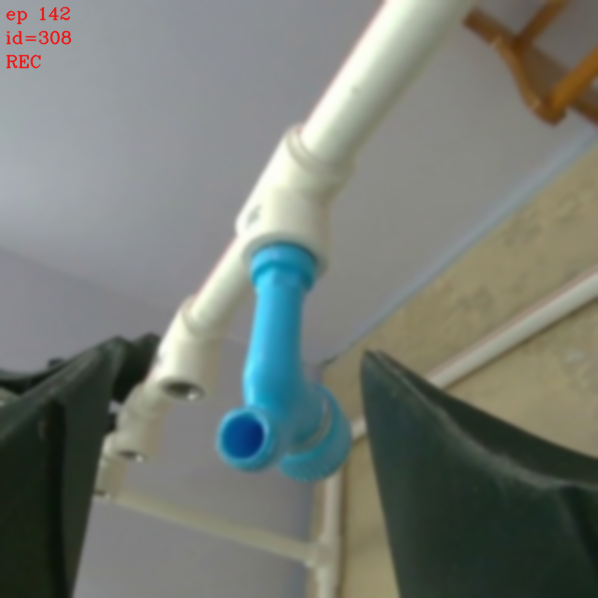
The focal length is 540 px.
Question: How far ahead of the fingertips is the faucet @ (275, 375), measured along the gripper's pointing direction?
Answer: approx. 0.8 inches

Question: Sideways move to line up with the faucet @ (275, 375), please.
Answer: 0.5 inches to the right

